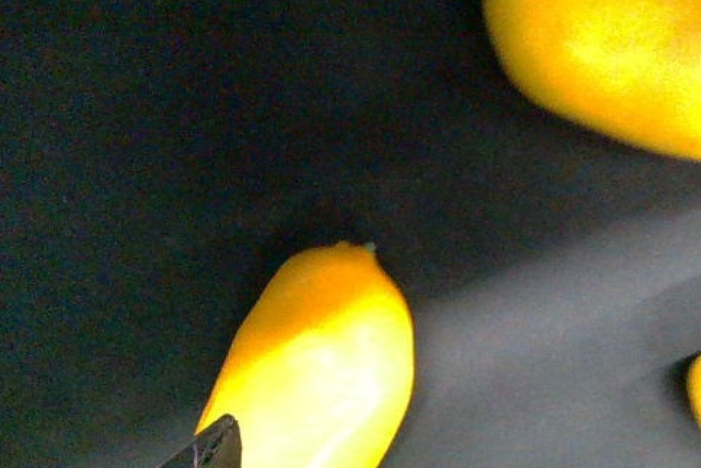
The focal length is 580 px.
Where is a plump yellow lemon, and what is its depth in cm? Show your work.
Location: (316, 380)
Edge pixels: (220, 375), (381, 456)
Apparent span = √((381 - 220)² + (456 - 375)²) = 180 px
Physical span ≈ 5.5 cm
Distance from the camera = focal length · physical span / apparent span = 580 · 5.5 / 180 = 17.7 cm
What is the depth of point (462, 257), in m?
0.214
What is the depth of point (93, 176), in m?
0.215
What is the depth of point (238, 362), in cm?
17.6
